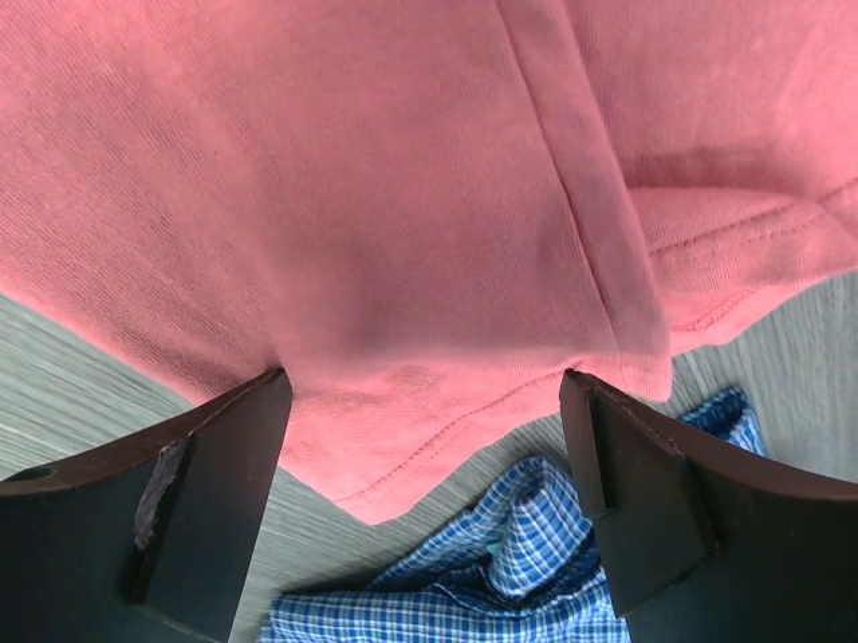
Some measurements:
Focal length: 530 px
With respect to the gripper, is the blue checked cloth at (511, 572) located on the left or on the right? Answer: Hmm, right.
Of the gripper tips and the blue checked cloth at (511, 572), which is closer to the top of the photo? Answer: The gripper tips are nearer the top of the photo than the blue checked cloth at (511, 572).
